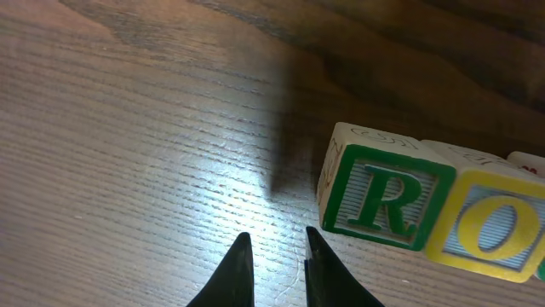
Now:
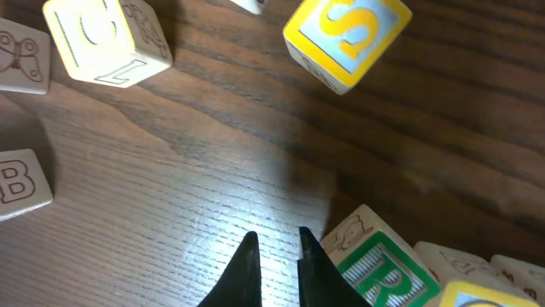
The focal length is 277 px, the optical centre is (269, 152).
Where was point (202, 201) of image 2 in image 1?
[159, 103]
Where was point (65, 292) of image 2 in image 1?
[21, 218]
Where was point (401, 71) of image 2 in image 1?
out of view
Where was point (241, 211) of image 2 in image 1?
[208, 112]
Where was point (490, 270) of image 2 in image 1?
[508, 164]
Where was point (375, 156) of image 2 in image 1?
[373, 31]
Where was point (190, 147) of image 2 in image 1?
[138, 33]
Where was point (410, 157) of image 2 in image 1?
[419, 30]
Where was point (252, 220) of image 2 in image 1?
[221, 123]
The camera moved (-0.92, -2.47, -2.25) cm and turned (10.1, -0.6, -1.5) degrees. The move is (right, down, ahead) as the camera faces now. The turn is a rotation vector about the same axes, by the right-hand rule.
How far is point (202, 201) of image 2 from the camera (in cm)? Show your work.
In image 1: (159, 103)
Lens distortion: small
Without the rotation = (159, 103) rotated by (-10.1, 0.6, 1.5) degrees = (165, 150)
Disparity in y = 150 - 201 = -51 px
Pixels from centre = 150 - 152 = -2 px
Depth = (focal length × move down - pixels from centre × move ahead) / disparity = (277 × (-2.47) - (-2) × (-2.25)) / (-51) = (-684.19 - 4.5) / (-51) = -688.69 / (-51) = 13.5 cm
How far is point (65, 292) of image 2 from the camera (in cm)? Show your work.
In image 1: (21, 218)
Lens distortion: small
Without the rotation = (21, 218) rotated by (-10.1, 0.6, 1.5) degrees = (10, 264)
Disparity in x = 10 - 65 = -55 px
Pixels from centre = 10 - 269 = -259 px
Depth = (focal length × move right - pixels from centre × move ahead) / disparity = (277 × (-0.92) - (-259) × (-2.25)) / (-55) = (-254.84 - 582.75) / (-55) = -837.59 / (-55) = 15.2 cm
